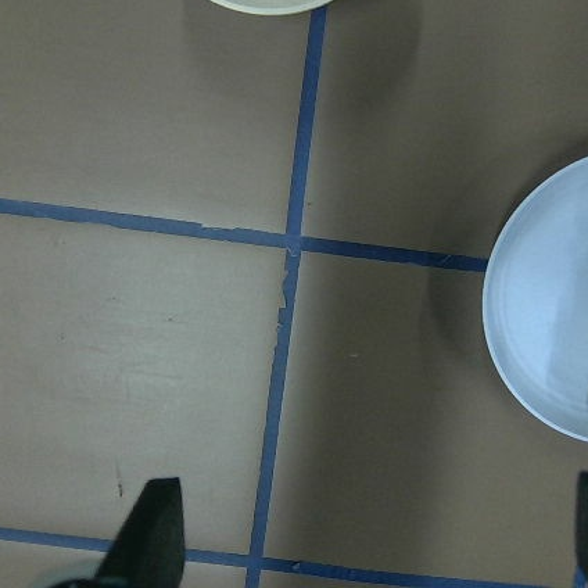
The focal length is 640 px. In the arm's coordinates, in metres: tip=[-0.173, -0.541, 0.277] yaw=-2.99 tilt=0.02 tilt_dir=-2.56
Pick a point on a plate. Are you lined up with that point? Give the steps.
Plate: pixel (548, 290)
Spot straight below the gripper: (340, 297)
Gap right in the picture ≈ 0.143 m
Gap up in the picture ≈ 0.002 m
Picture right, in the arm's axes = (cos(yaw), sin(yaw)) = (cos(-2.99), sin(-2.99)) = (-0.989, -0.151)
Picture up, in the arm's axes = (-sin(yaw), cos(yaw)) = (0.151, -0.989)
Move = gap right × picture right + gap up × picture up = 0.143 × (-0.989, -0.151) + 0.002 × (0.151, -0.989) = (-0.141, -0.024) m
Goal = tip + move = (-0.173, -0.541) + (-0.141, -0.024) = (-0.314, -0.565) m
Length of the move = √((-0.141)² + (-0.024)²) = 0.143 m
Lined up (within 0.02 m)? 0.143 ≥ 0.02, so no
